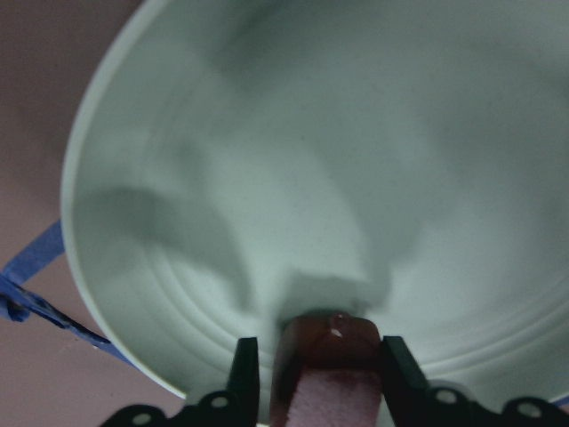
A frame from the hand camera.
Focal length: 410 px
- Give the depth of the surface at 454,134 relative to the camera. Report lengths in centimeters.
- Roughly 11.9 centimeters
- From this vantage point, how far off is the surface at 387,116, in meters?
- Roughly 0.114 meters
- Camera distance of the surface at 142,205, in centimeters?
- Roughly 12.1 centimeters
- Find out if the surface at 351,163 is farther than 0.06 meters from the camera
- Yes
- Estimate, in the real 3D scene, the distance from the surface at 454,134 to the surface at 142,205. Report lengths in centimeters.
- Roughly 9.3 centimeters
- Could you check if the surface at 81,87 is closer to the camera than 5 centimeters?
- No
